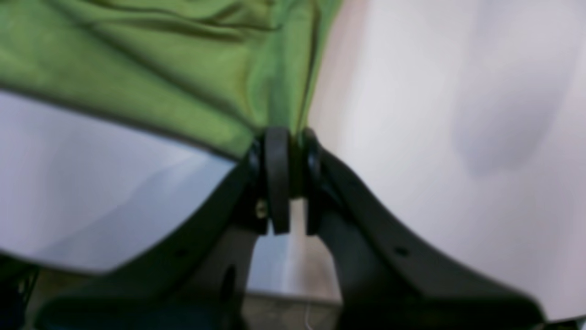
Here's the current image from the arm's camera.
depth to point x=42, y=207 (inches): 4.5
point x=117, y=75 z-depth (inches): 4.1
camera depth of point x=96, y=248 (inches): 4.7
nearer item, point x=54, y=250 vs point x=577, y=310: point x=54, y=250
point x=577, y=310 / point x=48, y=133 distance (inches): 13.1
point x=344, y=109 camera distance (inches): 5.1
